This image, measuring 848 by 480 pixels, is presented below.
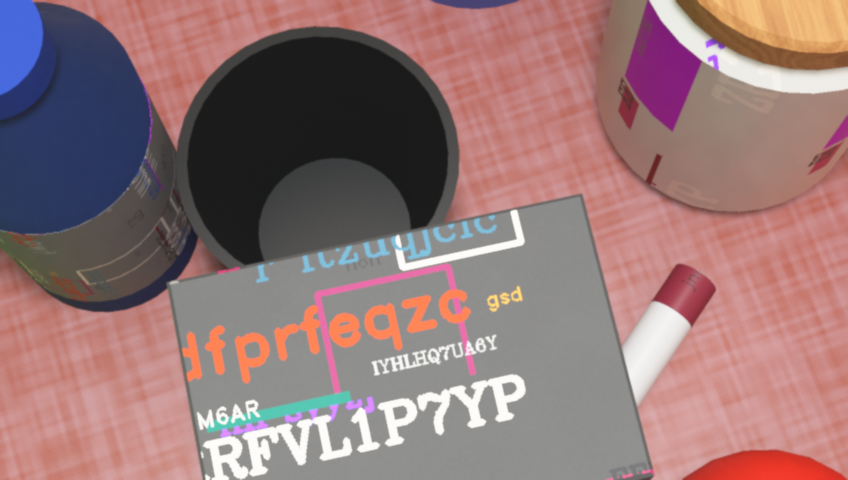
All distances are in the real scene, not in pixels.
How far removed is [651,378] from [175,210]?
0.482 ft

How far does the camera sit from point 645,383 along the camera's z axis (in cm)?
47.9

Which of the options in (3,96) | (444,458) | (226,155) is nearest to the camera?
(444,458)

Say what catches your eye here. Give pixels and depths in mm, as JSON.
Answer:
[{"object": "cup", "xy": [314, 147], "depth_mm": 499}]

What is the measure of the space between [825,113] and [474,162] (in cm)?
12.9

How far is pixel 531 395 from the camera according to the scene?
0.32m

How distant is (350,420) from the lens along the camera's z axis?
1.061ft

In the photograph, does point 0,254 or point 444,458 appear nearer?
point 444,458

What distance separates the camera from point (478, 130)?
0.51 meters

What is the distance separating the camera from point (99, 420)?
19.29 inches

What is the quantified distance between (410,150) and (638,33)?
8.1 centimetres

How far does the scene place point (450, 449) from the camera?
322 mm

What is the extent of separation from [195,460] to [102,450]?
0.03 meters

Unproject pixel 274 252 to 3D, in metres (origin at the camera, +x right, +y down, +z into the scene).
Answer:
(-0.046, 0.004, 0.499)

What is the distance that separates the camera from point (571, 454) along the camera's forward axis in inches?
12.65

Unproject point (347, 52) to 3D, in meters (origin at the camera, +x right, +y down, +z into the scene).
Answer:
(-0.021, -0.051, 0.447)

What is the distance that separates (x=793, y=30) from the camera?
0.38m

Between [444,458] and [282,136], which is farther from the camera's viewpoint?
[282,136]
